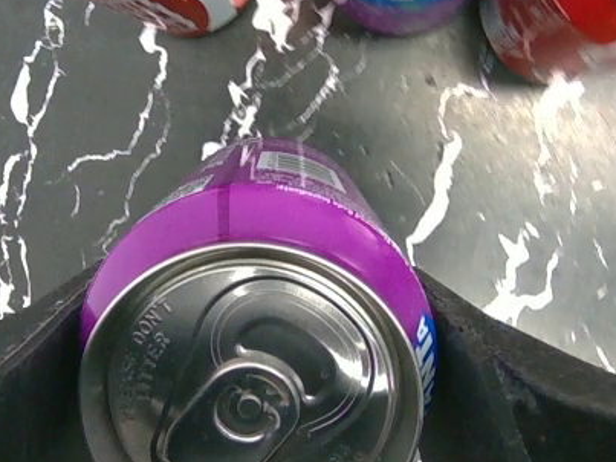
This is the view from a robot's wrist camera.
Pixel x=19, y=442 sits 0.03 metres from the camera.
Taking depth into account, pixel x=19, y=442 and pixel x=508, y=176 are 0.24 metres apart.
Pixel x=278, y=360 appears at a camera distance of 0.09 metres.
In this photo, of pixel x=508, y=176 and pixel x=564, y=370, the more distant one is pixel x=508, y=176.
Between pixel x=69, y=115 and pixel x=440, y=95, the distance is 0.17 metres.
